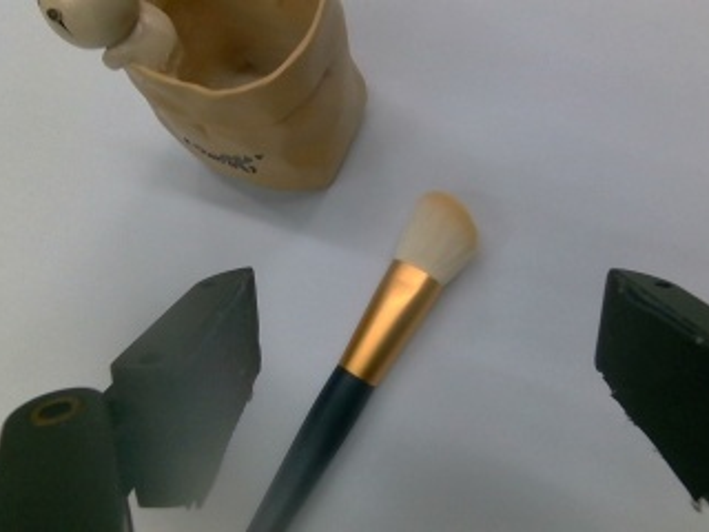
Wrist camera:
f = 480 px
Q: How far is the brush at (382,342) to the holder at (249,89)?
A: 97 mm
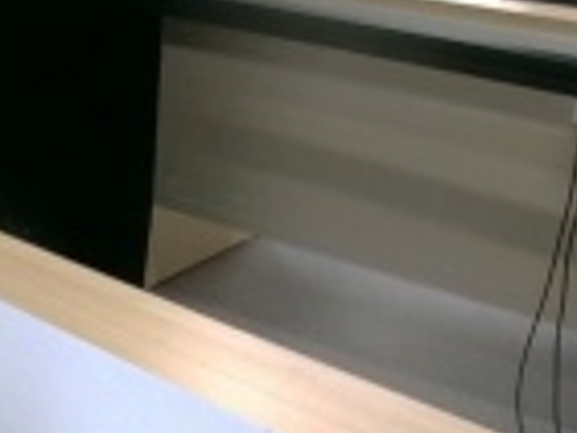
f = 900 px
Q: How far is the spot at (113,96) to the spot at (480,158)?
A: 603 mm
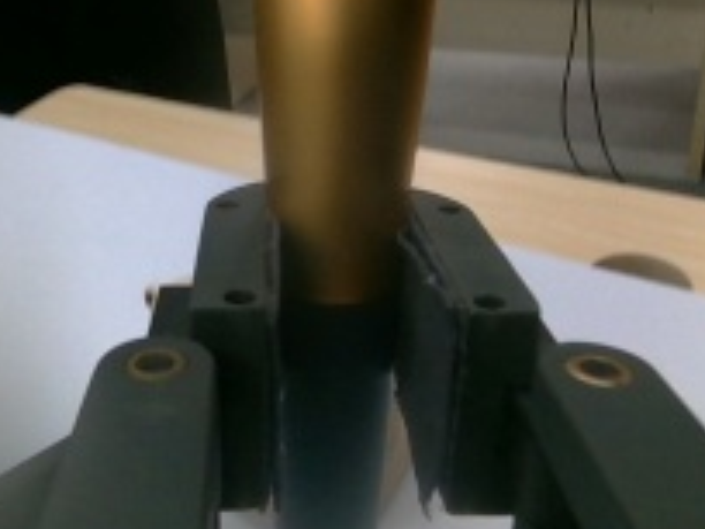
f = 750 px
Q: How far is the spot at (150,70) to the makeup brush at (343,157)?
A: 1490 mm
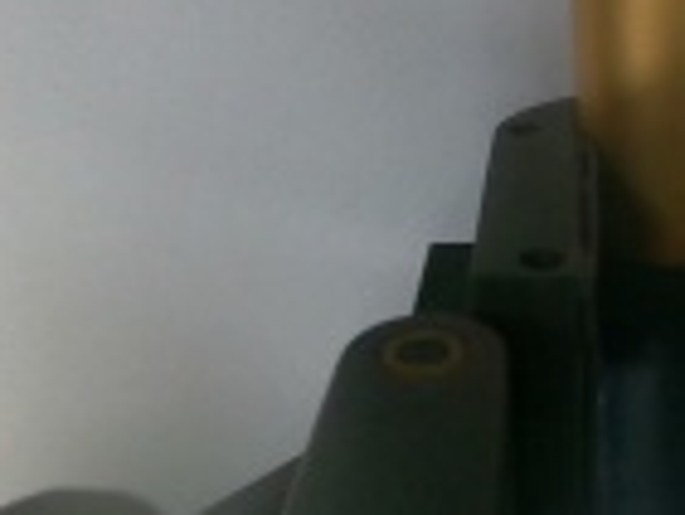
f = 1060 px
Q: How far is the spot at (386,12) to the spot at (575,269)?
A: 48 mm
